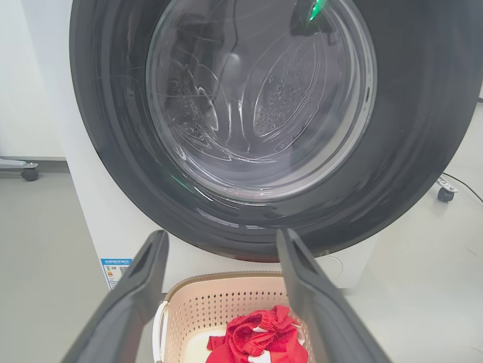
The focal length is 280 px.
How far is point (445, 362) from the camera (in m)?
0.508
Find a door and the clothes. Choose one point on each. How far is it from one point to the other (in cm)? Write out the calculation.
Door: pixel (111, 132), depth ≈ 38.5 cm
Clothes: pixel (263, 353), depth ≈ 40.4 cm
Offset in the image plane ≈ 38.3 cm
Depth offset = 40.4 - 38.5 = 1.9 cm
Total distance = √(offset in the image plane² + depth offset²) = √(38.3² + 1.9²) = 38.3 cm
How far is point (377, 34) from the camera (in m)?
0.324
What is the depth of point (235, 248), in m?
0.432
